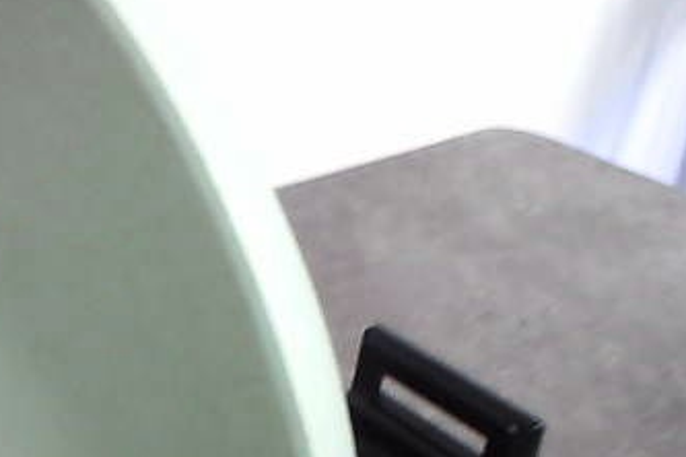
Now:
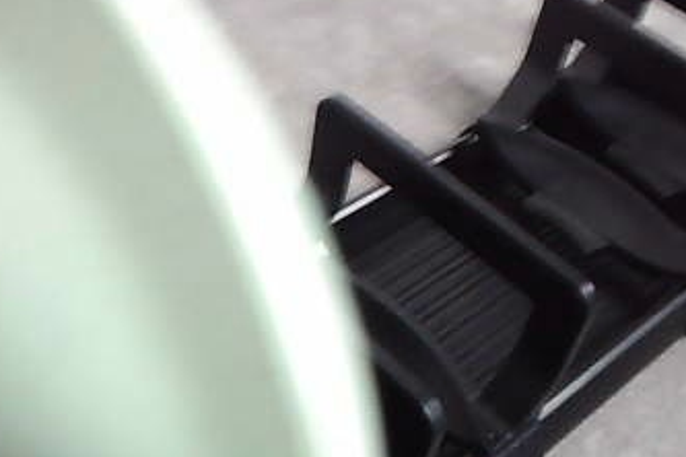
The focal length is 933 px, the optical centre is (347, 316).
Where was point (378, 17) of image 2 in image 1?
hidden
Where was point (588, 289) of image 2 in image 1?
out of view
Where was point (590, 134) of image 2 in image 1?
out of view
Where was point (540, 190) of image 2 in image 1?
out of view
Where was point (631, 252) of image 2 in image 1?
out of view
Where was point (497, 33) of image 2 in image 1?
hidden
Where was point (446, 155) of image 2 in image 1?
out of view
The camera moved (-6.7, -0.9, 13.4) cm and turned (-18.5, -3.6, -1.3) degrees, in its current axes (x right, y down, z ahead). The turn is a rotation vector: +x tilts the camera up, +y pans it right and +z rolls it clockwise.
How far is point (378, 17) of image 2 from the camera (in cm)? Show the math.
Match in image 1: hidden, so can't triangulate
Depth ≈ 45.0 cm
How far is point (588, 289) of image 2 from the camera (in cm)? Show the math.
Match in image 1: out of view, so can't triangulate
Depth ≈ 24.2 cm
